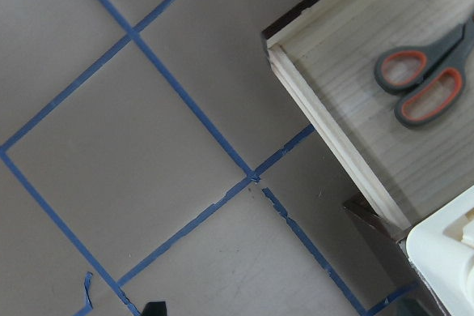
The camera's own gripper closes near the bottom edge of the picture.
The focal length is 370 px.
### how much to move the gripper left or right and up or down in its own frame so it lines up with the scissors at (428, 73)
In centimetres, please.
Right by 15.4 centimetres, up by 13.2 centimetres

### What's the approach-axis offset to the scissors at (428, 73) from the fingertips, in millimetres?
About 203 millimetres

